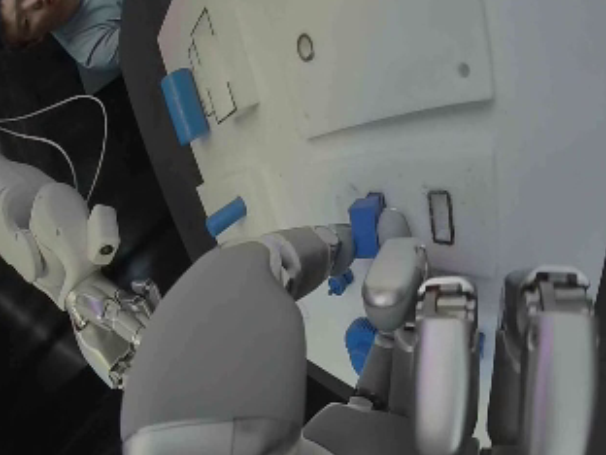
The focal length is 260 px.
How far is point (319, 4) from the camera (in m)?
0.111
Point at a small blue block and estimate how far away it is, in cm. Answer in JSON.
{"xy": [181, 98], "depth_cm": 21.0}
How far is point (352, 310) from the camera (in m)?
0.227
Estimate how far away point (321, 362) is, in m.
0.330
